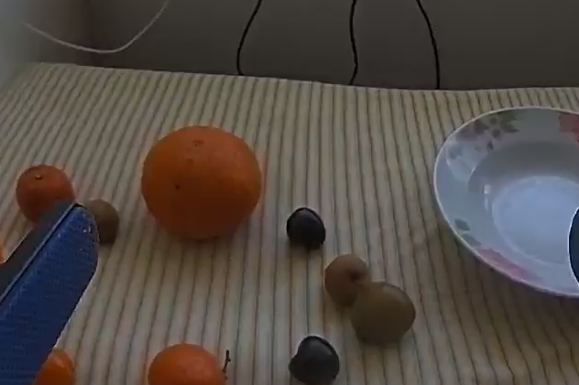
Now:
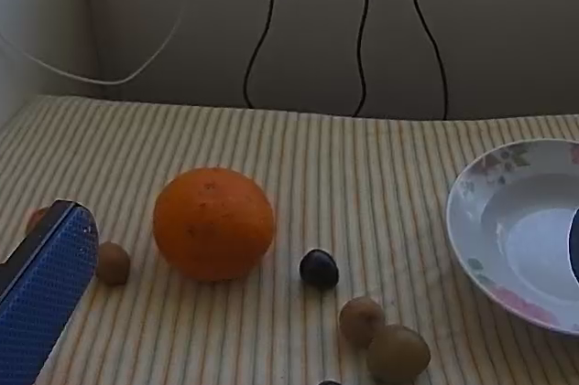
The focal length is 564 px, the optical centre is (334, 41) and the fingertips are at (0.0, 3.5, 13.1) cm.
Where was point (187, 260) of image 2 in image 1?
[174, 216]
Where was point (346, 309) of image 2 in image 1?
[332, 266]
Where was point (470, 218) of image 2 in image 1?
[457, 180]
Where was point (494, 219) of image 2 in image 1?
[481, 181]
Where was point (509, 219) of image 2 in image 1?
[497, 182]
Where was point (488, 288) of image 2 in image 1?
[475, 248]
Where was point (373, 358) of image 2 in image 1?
[358, 316]
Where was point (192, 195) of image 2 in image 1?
[180, 151]
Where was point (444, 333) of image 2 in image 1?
[430, 293]
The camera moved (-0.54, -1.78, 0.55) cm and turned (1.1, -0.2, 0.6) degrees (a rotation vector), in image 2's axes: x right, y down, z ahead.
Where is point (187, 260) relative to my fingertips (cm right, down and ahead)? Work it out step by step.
Same point in image 1: (174, 216)
Lens distortion: too large to triangulate
Depth by eye ≈ 29.3 cm
Right of the camera ≈ -8.3 cm
Down from the camera ≈ 12.4 cm
Offset = (right, down, depth) - fingertips = (-8.3, 12.4, 29.3) - (0.0, 3.5, 13.1) = (-8.3, 8.9, 16.2) cm
Between the fingers? no
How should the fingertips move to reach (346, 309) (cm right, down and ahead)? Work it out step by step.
Same point in image 1: (332, 266)
Lens distortion: too large to triangulate
Depth by eye ≈ 27.9 cm
Right of the camera ≈ 0.7 cm
Down from the camera ≈ 14.5 cm
Offset = (right, down, depth) - fingertips = (0.7, 14.5, 27.9) - (0.0, 3.5, 13.1) = (0.7, 11.0, 14.8) cm
Between the fingers? no
